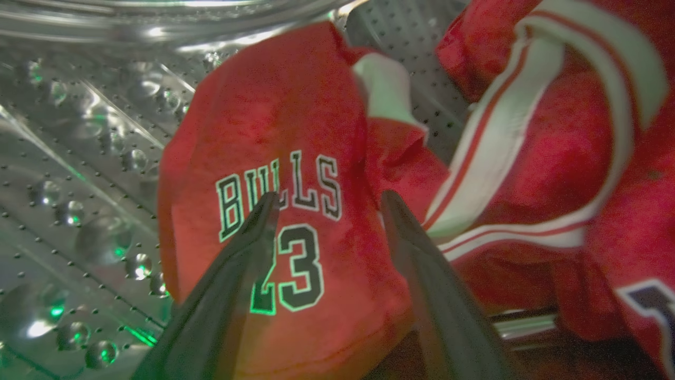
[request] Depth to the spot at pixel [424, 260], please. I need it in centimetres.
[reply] The range from the camera to the spot at pixel [424, 260] is 6.9 centimetres.
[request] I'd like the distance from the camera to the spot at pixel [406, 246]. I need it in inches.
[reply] The spot at pixel [406, 246] is at a depth of 3.0 inches.
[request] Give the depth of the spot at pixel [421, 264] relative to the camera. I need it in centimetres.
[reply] Measured from the camera, the spot at pixel [421, 264] is 6.9 centimetres away.
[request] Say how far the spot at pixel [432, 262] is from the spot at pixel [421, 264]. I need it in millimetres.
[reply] Measured point to point, the spot at pixel [432, 262] and the spot at pixel [421, 264] are 3 millimetres apart.
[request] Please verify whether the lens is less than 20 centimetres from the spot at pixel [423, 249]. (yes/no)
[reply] Yes
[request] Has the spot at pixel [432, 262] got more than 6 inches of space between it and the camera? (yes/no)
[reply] No
